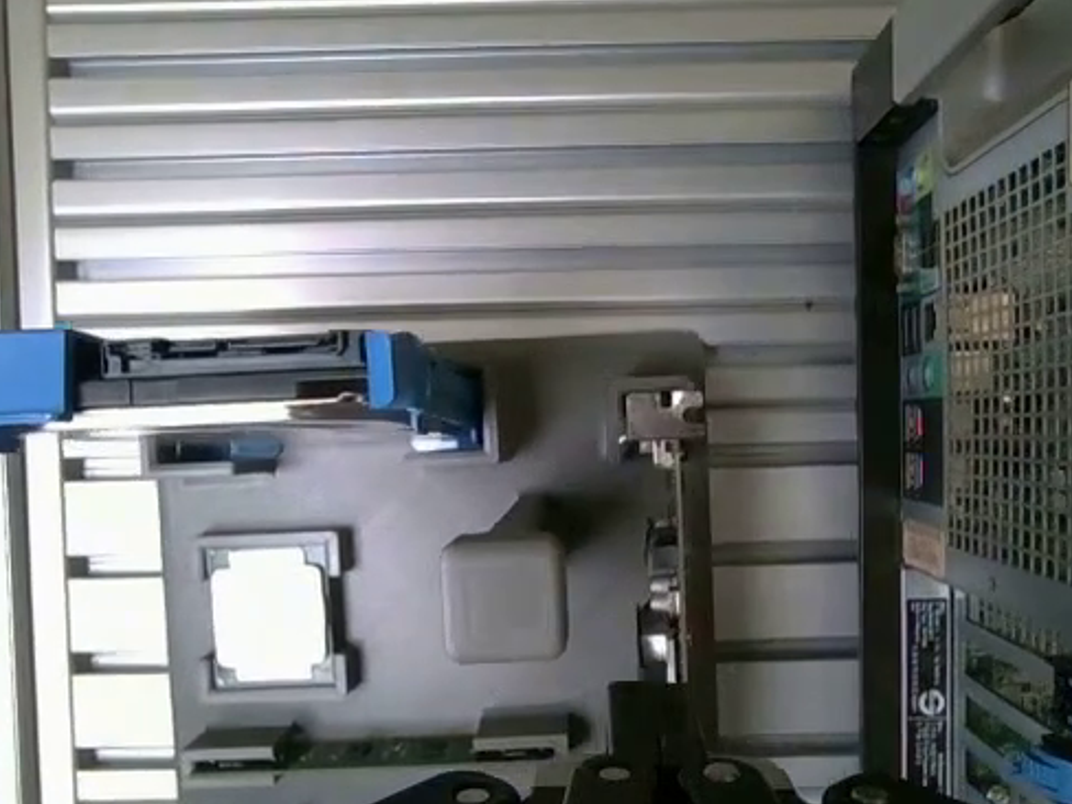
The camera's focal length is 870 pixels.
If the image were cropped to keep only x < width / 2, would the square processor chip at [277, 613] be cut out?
No

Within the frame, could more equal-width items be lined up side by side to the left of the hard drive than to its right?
No

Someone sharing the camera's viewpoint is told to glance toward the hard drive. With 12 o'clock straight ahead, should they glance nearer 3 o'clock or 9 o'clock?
9 o'clock

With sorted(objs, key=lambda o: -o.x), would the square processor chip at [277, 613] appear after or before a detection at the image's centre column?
After

